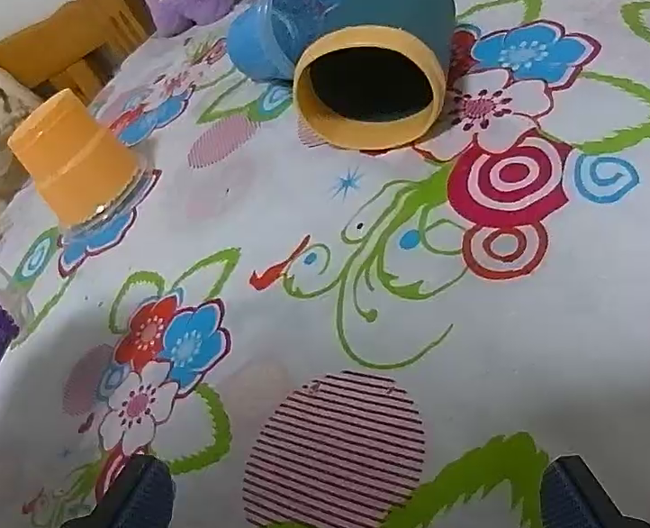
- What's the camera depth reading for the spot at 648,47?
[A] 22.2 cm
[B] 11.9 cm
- A
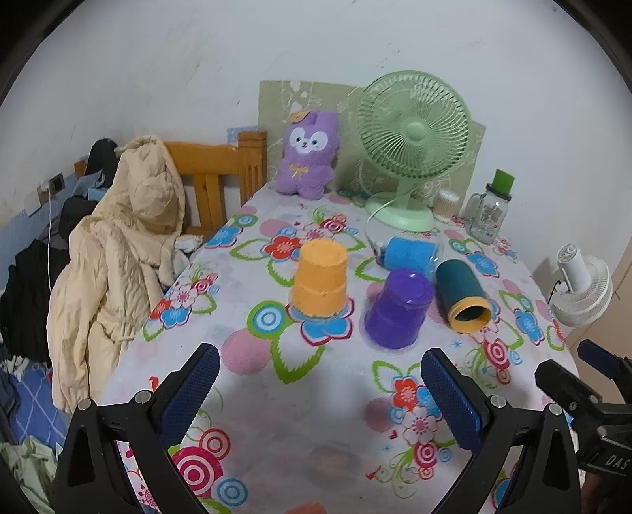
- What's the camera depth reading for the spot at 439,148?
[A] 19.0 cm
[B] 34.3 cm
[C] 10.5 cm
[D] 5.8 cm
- B
